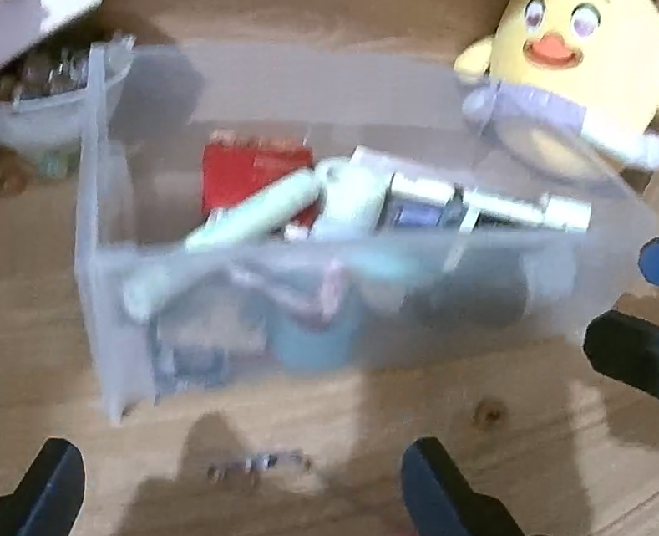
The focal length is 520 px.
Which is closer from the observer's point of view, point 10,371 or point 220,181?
point 10,371

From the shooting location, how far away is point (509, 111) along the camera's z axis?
317 mm

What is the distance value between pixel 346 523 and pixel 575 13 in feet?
1.165

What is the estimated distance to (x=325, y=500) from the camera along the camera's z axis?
163 mm

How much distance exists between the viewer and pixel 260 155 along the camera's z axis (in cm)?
25.2

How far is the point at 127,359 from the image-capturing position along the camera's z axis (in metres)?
0.149

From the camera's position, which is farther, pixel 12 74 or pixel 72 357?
pixel 12 74

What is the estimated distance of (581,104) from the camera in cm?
31.5

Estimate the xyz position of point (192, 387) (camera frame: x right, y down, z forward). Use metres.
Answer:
(-0.049, 0.043, 0.178)

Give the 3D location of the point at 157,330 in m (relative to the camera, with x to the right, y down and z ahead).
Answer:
(-0.050, 0.018, 0.144)

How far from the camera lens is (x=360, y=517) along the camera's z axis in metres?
0.161

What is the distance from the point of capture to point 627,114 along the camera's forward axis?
314 mm

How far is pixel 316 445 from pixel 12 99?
228 millimetres

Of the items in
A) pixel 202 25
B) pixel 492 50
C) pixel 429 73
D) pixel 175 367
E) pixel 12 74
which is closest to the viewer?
pixel 175 367

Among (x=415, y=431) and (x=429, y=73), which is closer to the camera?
(x=415, y=431)

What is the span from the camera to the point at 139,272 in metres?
0.123

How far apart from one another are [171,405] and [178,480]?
31 millimetres

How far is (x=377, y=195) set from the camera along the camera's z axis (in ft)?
0.837

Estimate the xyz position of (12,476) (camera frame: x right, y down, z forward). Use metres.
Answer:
(-0.105, 0.070, 0.139)

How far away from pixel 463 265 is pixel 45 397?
15.8 centimetres

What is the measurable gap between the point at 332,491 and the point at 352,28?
0.339 m

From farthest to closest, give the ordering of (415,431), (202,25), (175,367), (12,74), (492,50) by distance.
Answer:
(492,50) → (202,25) → (12,74) → (415,431) → (175,367)

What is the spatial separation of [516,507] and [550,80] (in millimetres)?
284
